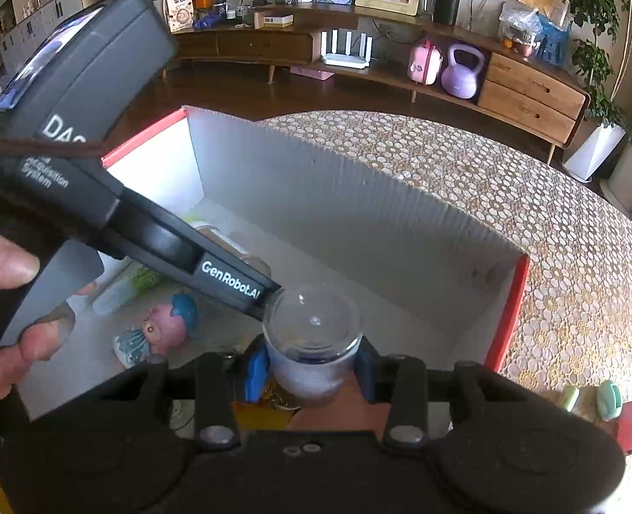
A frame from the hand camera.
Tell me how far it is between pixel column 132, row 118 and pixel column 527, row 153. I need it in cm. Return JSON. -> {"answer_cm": 212}
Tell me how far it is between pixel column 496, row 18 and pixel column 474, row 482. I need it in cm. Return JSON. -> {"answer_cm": 189}
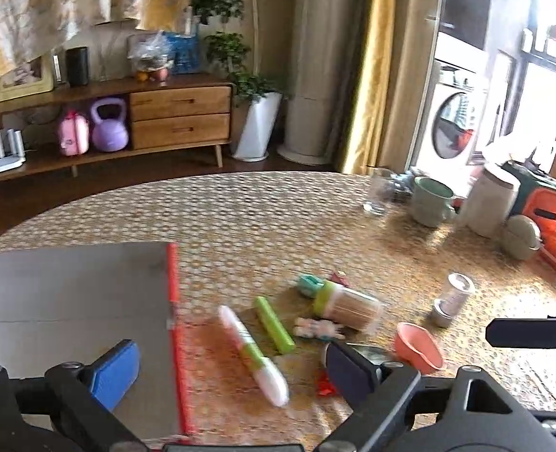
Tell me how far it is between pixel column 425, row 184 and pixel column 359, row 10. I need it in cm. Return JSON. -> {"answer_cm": 139}
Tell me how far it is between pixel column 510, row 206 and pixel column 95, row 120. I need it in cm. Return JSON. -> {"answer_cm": 166}
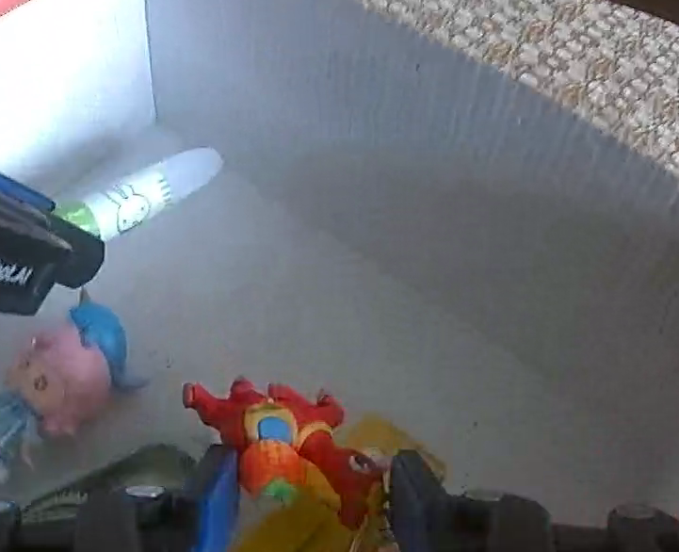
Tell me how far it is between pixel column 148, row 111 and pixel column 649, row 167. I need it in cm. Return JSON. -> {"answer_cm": 23}
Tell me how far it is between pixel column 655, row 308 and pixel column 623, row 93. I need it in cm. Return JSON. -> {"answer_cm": 23}
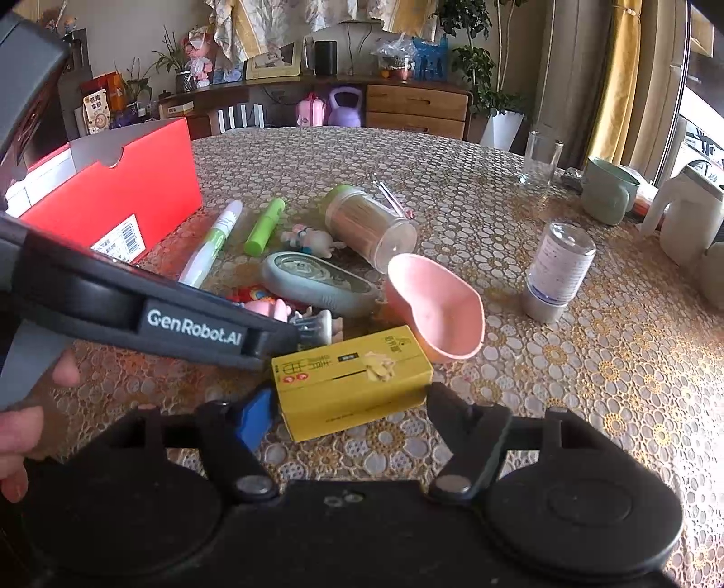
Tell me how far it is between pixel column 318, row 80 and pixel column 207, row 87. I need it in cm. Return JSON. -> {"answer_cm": 70}
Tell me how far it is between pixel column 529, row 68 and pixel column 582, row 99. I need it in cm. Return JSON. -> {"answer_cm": 36}
